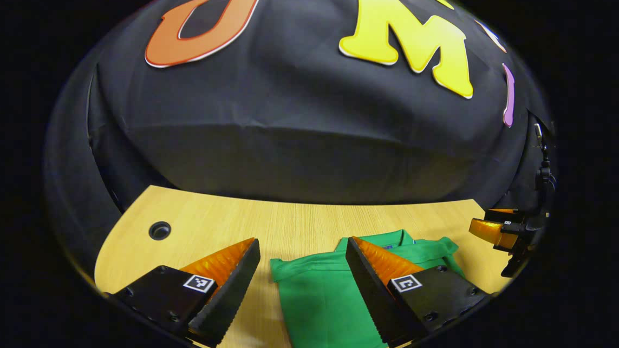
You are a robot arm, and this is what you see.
Input: The point at x=271, y=87 and the point at x=266, y=196: how much farther off is the second one?
(A) 24 cm
(B) 3 cm
(C) 12 cm
(D) 6 cm
Output: (C)
Input: Does the wooden table at x=205, y=219 appear closer to the camera than the point at x=384, y=201 in this picture?
(A) Yes
(B) No
Output: (A)
Input: Along the viewing direction, how far away is the point at x=336, y=71?
(A) 23 cm
(B) 13 cm
Output: (A)
Input: Out of the point at x=393, y=162 and the point at x=322, y=46, which one is the farther away?
(A) the point at x=322, y=46
(B) the point at x=393, y=162
Output: (B)
Input: depth of the point at x=261, y=125
(A) 44 cm
(B) 71 cm
(C) 28 cm
(D) 17 cm
Output: (C)
Input: How far from the point at x=393, y=162 is the wooden table at x=205, y=219?
(A) 40 cm
(B) 64 cm
Output: (A)
Input: Estimate the true distance between the point at x=336, y=71 and the point at x=266, y=196.
(A) 174 cm
(B) 98 cm
(C) 31 cm
(D) 55 cm
Output: (C)
